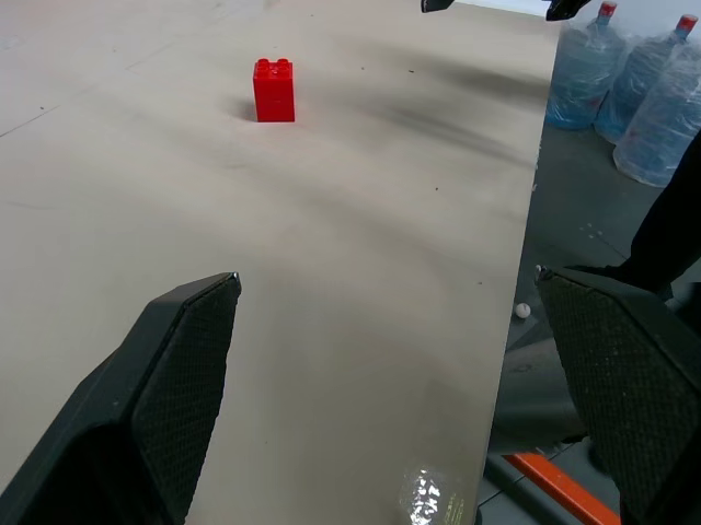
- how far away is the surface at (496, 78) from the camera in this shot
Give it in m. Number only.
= 0.433
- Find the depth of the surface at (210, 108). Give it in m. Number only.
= 0.368
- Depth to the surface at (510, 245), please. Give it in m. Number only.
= 0.268
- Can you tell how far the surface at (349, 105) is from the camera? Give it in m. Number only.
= 0.383
